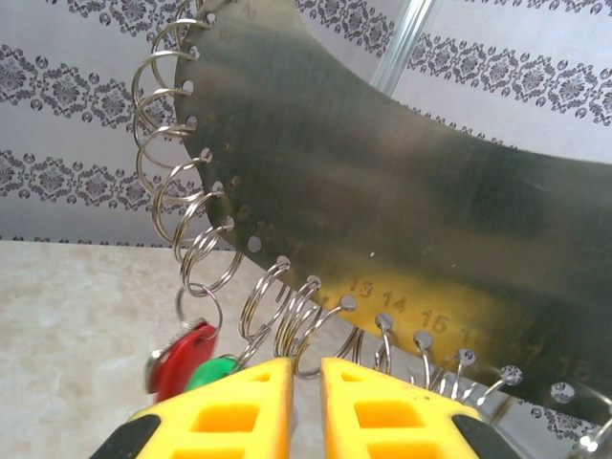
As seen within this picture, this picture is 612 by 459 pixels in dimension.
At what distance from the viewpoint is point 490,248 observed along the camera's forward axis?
7.8 cm

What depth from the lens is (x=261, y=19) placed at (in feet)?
0.302

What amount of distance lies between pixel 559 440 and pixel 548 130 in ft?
1.465

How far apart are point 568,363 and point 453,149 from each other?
0.049m

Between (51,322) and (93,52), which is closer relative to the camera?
(51,322)

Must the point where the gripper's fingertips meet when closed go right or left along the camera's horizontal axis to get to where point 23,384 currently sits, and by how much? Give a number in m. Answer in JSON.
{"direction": "left", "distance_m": 0.258}

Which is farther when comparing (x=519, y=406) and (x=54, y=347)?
(x=519, y=406)

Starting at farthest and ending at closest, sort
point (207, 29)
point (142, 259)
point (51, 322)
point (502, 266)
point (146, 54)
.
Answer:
point (142, 259), point (146, 54), point (51, 322), point (207, 29), point (502, 266)

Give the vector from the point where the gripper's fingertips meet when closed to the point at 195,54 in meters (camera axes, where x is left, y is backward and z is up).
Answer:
(0.030, -0.006, 0.083)

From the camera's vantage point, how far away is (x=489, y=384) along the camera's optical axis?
8.3 centimetres

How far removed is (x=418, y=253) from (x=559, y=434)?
61.4cm

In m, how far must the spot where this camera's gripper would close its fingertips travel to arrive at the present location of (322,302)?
0.018

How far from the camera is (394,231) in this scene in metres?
0.086

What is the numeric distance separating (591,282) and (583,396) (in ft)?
0.078

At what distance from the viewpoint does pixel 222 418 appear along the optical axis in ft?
0.239

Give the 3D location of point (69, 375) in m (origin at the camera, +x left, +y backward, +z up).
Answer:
(0.232, -0.364, -0.139)

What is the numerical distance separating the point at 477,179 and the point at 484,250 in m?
0.015

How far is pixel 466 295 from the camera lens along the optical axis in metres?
0.082

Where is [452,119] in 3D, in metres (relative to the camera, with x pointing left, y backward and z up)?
(-0.266, -0.681, 0.208)

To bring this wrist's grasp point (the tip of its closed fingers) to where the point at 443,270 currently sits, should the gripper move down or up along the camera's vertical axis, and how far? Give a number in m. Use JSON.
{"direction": "up", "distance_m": 0.027}

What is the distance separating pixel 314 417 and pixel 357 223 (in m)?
0.409

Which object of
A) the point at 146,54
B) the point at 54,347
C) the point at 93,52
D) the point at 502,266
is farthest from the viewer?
the point at 146,54

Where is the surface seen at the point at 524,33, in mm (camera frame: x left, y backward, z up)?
(-348, -592, 318)

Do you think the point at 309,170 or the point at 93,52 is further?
the point at 93,52

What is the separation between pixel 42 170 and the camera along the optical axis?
541 millimetres

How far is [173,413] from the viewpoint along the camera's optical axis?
6.6 centimetres

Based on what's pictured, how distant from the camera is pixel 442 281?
84 millimetres
